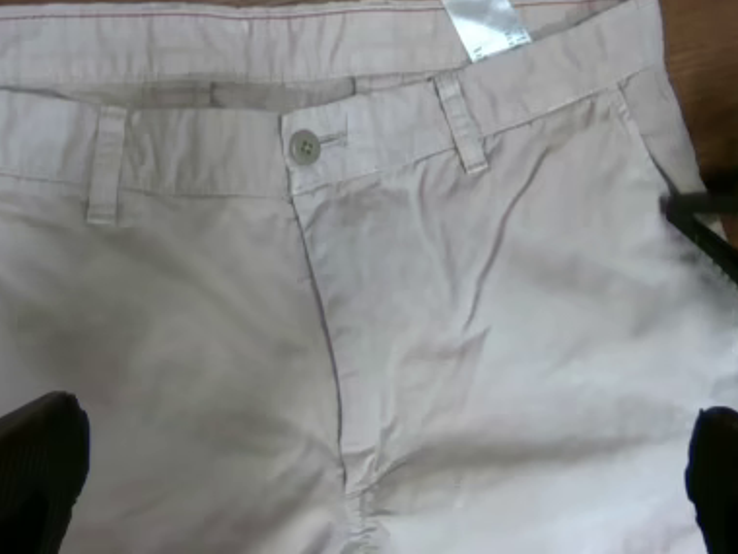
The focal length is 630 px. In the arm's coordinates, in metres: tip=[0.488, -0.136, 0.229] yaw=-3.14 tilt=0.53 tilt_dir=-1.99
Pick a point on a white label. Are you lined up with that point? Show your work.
White label: pixel (492, 30)
Going straight down, the gripper lands at: (282, 282)
Gap right in the image ~ 0.111 m
Gap up in the image ~ 0.138 m
Image right, in the arm's axes = (cos(yaw), sin(yaw)) = (cos(-3.14), sin(-3.14)) = (-1.000, -0.002)
Image up, in the arm's axes = (-sin(yaw), cos(yaw)) = (0.002, -1.000)
Move = gap right * image right + gap up * image up = 0.111 * (-1.000, -0.002) + 0.138 * (0.002, -1.000) = (-0.111, -0.138) m
New position = tip + move = (0.488, -0.136) + (-0.111, -0.138) = (0.377, -0.274) m
Distance to move = sqrt((-0.111)**2 + (-0.138)**2) = 0.177 m
Lined up (within 0.02 m)? 0.177 >= 0.02, so no
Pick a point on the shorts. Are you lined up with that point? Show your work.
Shorts: pixel (280, 230)
Going straight down, the gripper lands at: (282, 282)
Gap right in the image ~ -0.001 m
Gap up in the image ~ 0.027 m
Image right, in the arm's axes = (cos(yaw), sin(yaw)) = (cos(-3.14), sin(-3.14)) = (-1.000, -0.002)
Image up, in the arm's axes = (-sin(yaw), cos(yaw)) = (0.002, -1.000)
Move = gap right * image right + gap up * image up = -0.001 * (-1.000, -0.002) + 0.027 * (0.002, -1.000) = (0.001, -0.027) m
New position = tip + move = (0.488, -0.136) + (0.001, -0.027) = (0.489, -0.163) m
Distance to move = sqrt(0.001**2 + (-0.027)**2) = 0.027 m
Lined up (within 0.02 m)? 0.027 >= 0.02, so no
